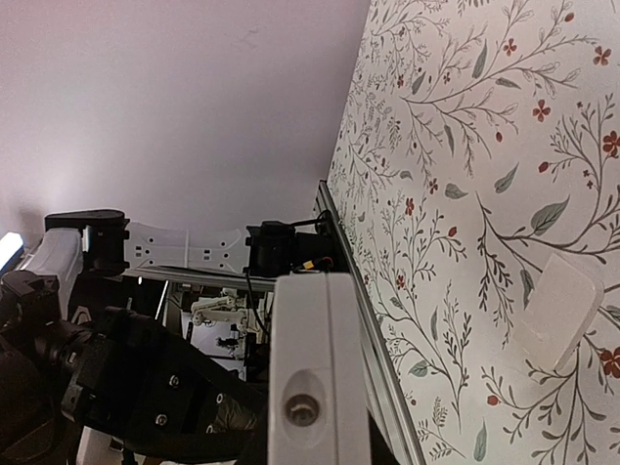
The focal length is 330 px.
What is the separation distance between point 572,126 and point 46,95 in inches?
34.60

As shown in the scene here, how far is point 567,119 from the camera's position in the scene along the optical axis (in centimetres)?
14.1

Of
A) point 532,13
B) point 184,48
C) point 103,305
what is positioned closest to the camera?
point 532,13

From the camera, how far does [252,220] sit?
776 mm

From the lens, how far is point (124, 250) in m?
0.438

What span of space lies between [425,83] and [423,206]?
0.131 metres

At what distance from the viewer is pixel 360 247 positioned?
45.8cm

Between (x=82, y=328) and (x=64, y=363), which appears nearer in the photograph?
(x=64, y=363)

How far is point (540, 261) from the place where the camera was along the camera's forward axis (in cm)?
15.9

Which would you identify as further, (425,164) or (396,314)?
(396,314)

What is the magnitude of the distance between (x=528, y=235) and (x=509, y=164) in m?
0.051

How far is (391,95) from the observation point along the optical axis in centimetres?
39.4

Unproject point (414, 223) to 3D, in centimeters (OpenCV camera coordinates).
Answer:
(10.2, -0.9, 31.7)

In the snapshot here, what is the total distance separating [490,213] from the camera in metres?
0.208

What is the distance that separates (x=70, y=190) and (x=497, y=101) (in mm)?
865

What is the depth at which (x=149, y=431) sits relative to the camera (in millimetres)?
124

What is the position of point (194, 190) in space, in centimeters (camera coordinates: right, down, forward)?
(-26.2, -9.4, 72.1)

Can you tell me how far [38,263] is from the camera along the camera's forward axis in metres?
0.277

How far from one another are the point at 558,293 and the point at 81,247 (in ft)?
1.672

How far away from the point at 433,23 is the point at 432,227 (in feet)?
0.715

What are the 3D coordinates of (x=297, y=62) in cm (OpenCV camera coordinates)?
(-2.4, -33.3, 59.6)

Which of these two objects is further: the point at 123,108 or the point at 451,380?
the point at 123,108

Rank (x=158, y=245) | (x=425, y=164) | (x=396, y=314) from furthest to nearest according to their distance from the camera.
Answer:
(x=158, y=245) > (x=396, y=314) > (x=425, y=164)
